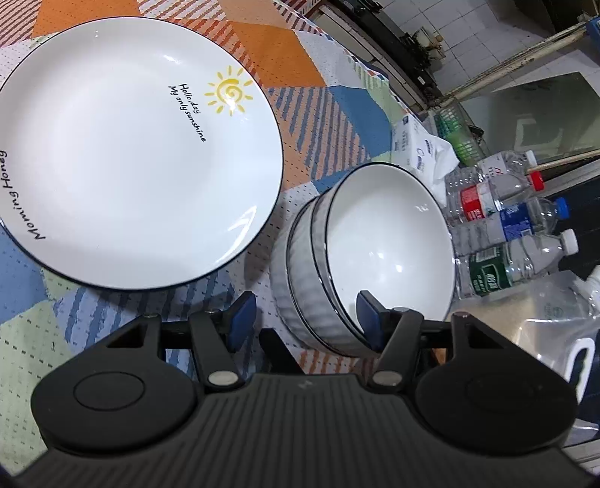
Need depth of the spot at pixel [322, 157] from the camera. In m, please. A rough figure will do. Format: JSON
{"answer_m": 0.30}
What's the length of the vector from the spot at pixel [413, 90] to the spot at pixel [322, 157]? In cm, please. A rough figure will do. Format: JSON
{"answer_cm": 121}
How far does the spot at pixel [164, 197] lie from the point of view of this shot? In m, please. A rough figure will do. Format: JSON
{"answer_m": 0.16}
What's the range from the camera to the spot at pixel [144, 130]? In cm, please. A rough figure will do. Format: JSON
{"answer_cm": 16}
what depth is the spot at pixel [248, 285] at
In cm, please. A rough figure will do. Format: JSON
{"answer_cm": 20}
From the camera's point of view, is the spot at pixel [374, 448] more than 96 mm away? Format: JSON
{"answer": false}
